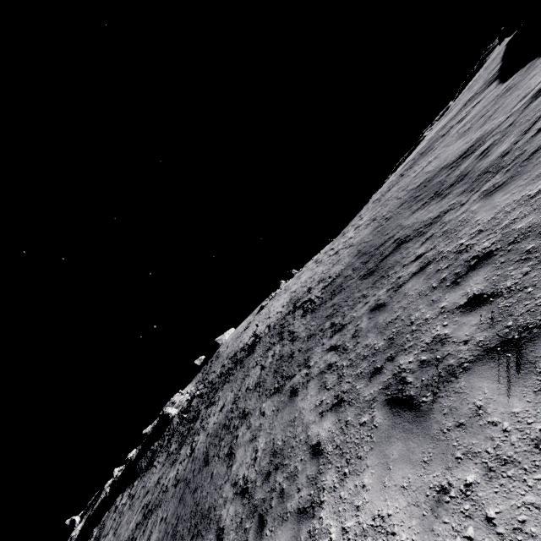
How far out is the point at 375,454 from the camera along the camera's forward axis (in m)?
3.90

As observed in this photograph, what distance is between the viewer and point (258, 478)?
734cm

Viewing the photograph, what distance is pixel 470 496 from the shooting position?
2375 millimetres

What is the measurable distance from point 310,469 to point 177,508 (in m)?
10.2

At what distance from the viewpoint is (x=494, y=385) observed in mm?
2916

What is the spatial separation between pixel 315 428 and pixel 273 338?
14306 mm

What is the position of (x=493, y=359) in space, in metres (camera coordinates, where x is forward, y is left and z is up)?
(3.15, -2.60, -1.04)

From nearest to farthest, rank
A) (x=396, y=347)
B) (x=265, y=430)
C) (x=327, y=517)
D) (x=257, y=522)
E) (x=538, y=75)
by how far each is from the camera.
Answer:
(x=327, y=517)
(x=396, y=347)
(x=257, y=522)
(x=265, y=430)
(x=538, y=75)

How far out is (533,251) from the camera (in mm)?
3727

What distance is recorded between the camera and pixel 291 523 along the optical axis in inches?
181

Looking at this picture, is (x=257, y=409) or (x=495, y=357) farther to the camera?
(x=257, y=409)

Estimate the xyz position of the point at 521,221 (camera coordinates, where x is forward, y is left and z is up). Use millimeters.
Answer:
(4457, -4130, 815)

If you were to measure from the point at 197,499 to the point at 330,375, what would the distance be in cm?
776

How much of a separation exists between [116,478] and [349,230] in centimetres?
5616

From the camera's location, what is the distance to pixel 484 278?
4.31 m

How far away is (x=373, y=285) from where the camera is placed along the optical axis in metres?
10.3

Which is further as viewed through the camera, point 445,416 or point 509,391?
point 445,416

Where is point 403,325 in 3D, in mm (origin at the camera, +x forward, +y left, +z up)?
(5734, -2822, -1174)

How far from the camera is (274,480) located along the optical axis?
21.0ft

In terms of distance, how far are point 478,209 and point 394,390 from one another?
199 inches

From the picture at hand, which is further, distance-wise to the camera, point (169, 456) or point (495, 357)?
point (169, 456)

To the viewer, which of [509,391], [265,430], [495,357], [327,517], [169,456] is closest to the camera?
[509,391]

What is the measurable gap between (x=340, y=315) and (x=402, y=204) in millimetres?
8727
